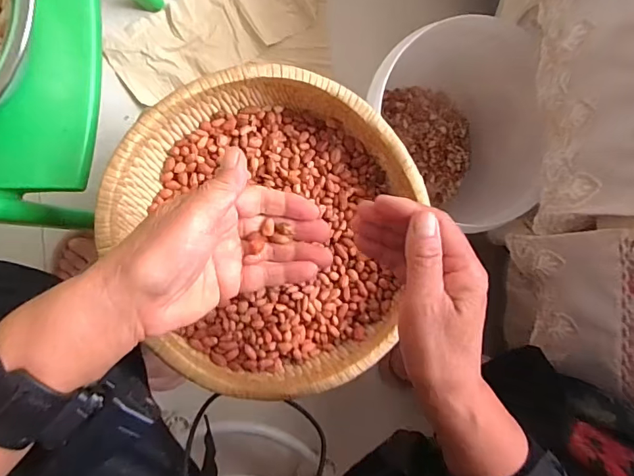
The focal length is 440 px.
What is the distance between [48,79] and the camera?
0.402 m

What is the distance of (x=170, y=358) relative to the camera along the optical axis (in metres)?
0.382

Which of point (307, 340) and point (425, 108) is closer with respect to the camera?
point (307, 340)

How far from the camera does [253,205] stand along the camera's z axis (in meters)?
0.301

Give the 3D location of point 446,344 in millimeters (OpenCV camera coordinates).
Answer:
(78, 64, 268)

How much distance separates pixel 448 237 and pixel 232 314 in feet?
0.776

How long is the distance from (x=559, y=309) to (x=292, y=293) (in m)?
0.303

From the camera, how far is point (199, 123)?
430mm

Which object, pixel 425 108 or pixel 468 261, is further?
pixel 425 108

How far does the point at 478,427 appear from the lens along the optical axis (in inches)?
10.75

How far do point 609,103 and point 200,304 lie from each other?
411mm

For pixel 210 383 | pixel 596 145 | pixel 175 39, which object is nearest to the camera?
pixel 210 383

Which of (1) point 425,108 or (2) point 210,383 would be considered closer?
(2) point 210,383

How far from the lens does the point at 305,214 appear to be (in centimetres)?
31.3

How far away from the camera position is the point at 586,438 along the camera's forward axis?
347mm

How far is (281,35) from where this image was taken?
68.2 centimetres

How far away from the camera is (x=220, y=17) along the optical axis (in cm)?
66.5

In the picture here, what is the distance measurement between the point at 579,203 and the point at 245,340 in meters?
0.364

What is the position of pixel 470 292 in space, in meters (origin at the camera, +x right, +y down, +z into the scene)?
(0.094, 0.033, 0.272)

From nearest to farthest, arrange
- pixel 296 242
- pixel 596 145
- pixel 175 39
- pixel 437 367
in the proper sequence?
pixel 437 367 → pixel 296 242 → pixel 596 145 → pixel 175 39

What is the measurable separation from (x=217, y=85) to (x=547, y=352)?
1.529 feet

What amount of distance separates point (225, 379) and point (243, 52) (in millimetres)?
492

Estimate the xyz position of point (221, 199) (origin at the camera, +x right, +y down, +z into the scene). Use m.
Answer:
(-0.056, -0.023, 0.260)
